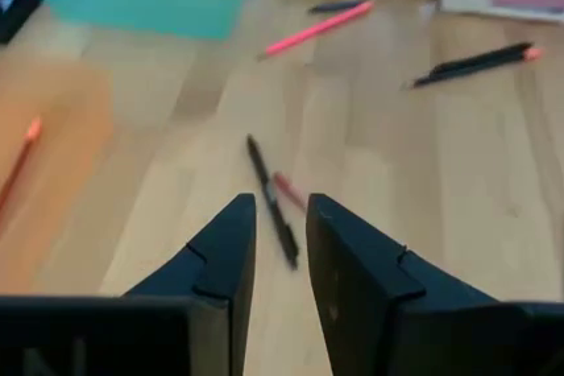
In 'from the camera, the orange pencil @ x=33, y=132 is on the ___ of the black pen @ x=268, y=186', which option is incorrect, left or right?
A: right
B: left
A
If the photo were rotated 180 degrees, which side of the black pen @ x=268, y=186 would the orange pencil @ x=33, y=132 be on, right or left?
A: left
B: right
B
